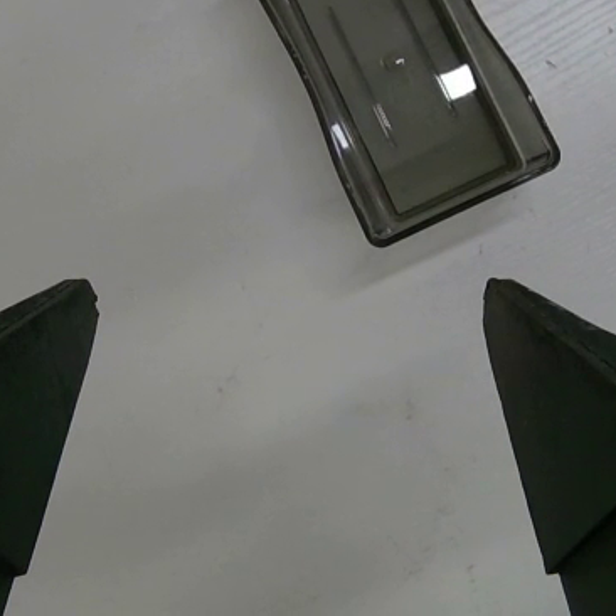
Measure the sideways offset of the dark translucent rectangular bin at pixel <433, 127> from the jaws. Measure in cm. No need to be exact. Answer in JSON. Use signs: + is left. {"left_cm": -7}
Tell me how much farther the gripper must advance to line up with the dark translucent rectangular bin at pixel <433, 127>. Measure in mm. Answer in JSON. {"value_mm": 153}
